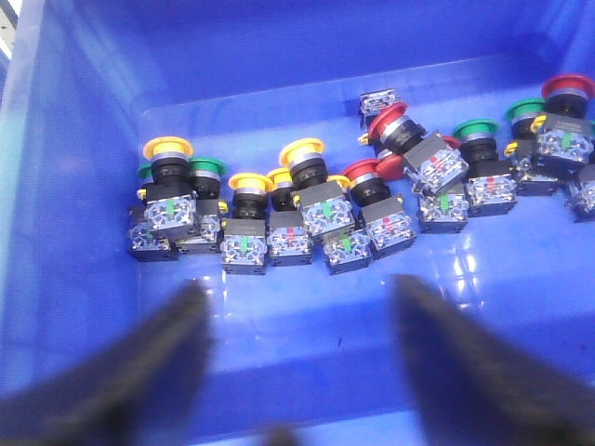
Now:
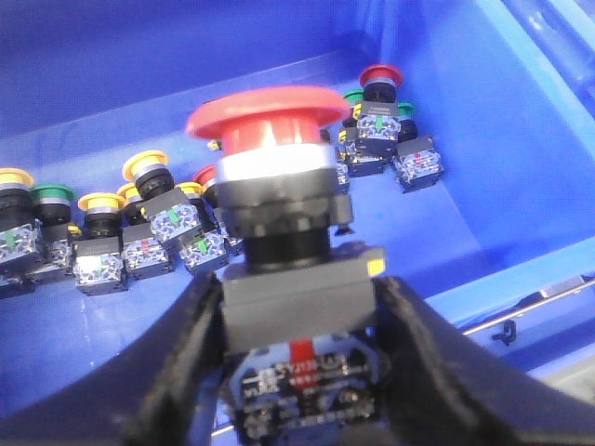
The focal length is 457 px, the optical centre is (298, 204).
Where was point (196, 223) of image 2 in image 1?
[349, 220]
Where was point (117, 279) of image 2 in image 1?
[260, 263]
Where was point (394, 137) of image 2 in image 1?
[584, 159]
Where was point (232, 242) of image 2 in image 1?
[379, 246]
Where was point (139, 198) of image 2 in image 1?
[290, 185]
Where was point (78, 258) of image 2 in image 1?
[226, 236]
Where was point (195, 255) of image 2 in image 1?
[339, 252]
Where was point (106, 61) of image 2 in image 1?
[275, 41]
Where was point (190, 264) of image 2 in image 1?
[332, 261]
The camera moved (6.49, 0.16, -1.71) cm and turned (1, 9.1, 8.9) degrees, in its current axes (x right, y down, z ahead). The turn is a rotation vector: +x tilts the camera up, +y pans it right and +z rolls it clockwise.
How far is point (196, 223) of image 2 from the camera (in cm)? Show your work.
Match in image 1: (349, 220)
Lens distortion: small
Without the rotation = (349, 220) rotated by (-1, -9.1, -8.9) degrees = (279, 225)
Parallax in x = 279 - 196 = 83 px
Pixels from centre = 279 - 298 = -19 px
Depth = (focal length · move right - pixels from centre · move ahead) / parallax = (457 · 6.49 - (-19) · (-1.71)) / 83 = (2965.93 - 32.49) / 83 = 2933.44 / 83 = 35.3 cm
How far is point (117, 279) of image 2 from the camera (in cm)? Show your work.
Match in image 1: (260, 263)
Lens distortion: small
Without the rotation = (260, 263) rotated by (-1, -9.1, -8.9) degrees = (196, 284)
Parallax in x = 196 - 117 = 79 px
Pixels from centre = 196 - 298 = -102 px
Depth = (focal length · move right - pixels from centre · move ahead) / parallax = (457 · 6.49 - (-102) · (-1.71)) / 79 = (2965.93 - 174.42) / 79 = 2791.51 / 79 = 35.3 cm
